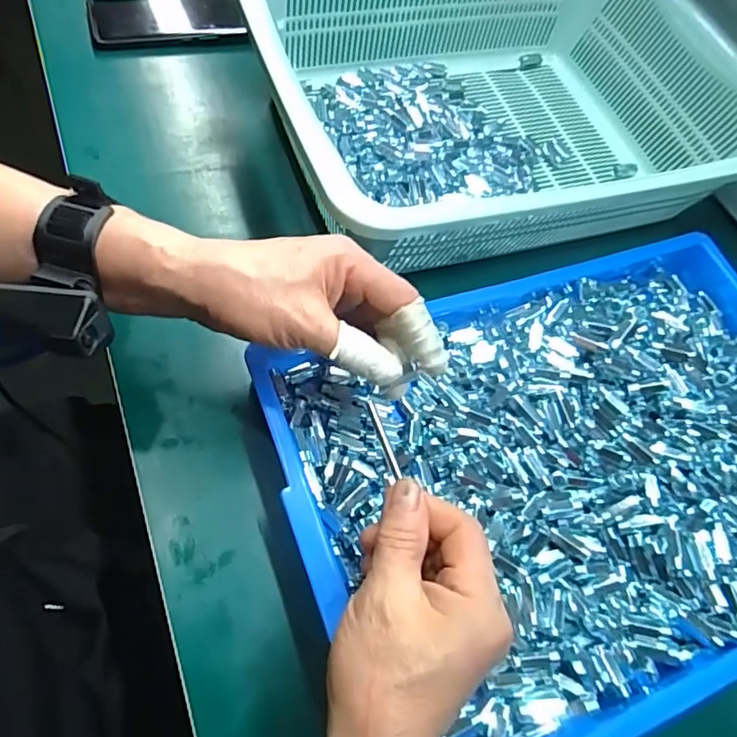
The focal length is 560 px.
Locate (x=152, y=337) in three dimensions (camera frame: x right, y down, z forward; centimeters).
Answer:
(-16.1, -2.3, 39.9)

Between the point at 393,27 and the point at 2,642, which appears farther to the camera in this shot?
the point at 393,27

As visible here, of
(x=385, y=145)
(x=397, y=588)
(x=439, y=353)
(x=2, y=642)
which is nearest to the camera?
(x=397, y=588)

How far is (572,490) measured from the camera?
40.8 centimetres

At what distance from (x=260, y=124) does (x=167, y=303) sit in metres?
0.297

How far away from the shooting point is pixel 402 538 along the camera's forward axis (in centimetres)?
27.8

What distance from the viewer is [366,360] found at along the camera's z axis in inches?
12.18

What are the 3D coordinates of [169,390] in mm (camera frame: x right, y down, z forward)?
(-145, 16, 392)

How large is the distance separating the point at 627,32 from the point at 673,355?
397 mm

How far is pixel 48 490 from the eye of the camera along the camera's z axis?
17.34 inches

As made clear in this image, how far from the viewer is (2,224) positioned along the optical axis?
0.282 meters

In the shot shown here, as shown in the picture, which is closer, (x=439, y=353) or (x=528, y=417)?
(x=439, y=353)

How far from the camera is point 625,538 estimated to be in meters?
0.394

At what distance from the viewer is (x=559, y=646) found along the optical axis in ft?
1.179

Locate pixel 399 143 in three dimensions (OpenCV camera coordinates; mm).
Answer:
(25, -196, 484)

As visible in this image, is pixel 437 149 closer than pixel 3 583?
No

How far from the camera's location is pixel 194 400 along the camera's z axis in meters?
0.395

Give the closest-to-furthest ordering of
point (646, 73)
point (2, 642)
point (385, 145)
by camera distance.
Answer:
point (2, 642) → point (385, 145) → point (646, 73)

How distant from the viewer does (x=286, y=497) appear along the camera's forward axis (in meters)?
0.336

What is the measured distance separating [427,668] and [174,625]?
16.7 cm

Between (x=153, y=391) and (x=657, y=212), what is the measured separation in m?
0.461

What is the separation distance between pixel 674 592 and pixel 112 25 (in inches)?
26.73

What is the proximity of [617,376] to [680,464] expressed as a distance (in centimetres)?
6.9
